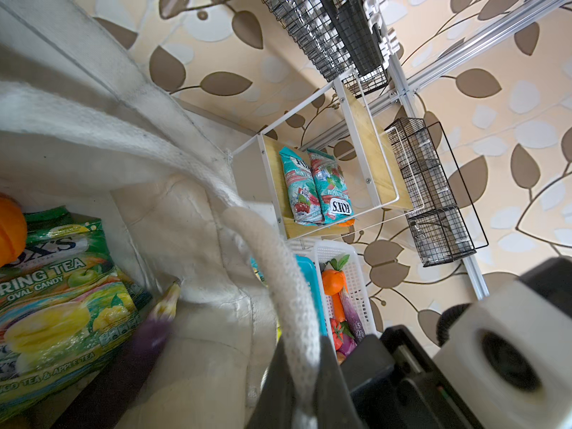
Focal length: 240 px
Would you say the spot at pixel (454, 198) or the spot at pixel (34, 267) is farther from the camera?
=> The spot at pixel (454, 198)
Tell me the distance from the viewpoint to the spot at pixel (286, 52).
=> 53.7 cm
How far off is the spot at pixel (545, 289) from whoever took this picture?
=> 8.4 cm
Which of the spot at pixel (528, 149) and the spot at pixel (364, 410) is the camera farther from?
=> The spot at pixel (528, 149)
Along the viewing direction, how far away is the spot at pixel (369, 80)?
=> 40.6 cm
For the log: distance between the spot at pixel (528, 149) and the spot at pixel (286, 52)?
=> 65.1 cm
